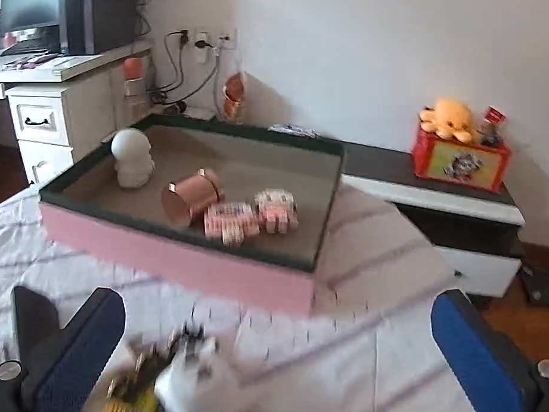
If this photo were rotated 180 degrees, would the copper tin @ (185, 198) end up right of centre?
yes
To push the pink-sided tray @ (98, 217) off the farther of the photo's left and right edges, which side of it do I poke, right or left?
left
